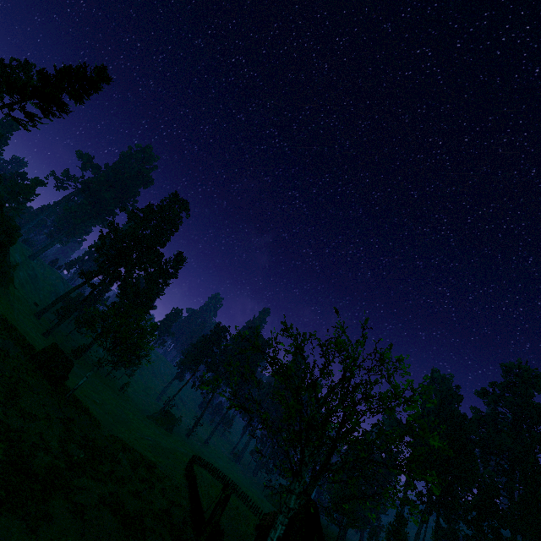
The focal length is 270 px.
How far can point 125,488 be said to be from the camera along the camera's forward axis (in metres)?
19.6

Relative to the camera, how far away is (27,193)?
73.7m

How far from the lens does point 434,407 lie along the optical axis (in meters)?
77.0

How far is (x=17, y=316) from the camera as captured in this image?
120 feet

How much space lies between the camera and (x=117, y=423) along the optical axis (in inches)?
1527

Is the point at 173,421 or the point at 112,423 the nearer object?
the point at 112,423

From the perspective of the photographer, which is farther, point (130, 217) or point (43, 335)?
point (130, 217)

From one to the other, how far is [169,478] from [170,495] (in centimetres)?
486

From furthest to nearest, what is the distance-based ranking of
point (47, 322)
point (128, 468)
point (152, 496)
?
1. point (47, 322)
2. point (128, 468)
3. point (152, 496)

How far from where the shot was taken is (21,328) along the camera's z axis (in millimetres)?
31359

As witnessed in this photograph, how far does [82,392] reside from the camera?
119 feet

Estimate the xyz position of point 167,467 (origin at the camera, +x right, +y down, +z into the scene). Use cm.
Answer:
(-1252, 2395, 3297)

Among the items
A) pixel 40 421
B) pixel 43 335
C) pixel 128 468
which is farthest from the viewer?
pixel 43 335

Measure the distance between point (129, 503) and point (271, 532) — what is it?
1079 cm

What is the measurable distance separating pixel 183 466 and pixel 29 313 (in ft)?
140

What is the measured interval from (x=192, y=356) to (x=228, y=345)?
2567 inches

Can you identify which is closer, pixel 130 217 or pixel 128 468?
pixel 128 468

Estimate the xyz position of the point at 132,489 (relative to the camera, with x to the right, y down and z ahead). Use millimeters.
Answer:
(-10323, 16320, 20203)

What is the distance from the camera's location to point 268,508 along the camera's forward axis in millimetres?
59312

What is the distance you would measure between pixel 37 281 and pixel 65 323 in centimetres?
1546

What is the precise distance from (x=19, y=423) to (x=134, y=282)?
51.6 metres

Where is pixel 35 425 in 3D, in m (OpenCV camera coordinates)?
(-15.60, 10.28, 17.92)

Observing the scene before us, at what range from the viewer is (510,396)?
7281 cm
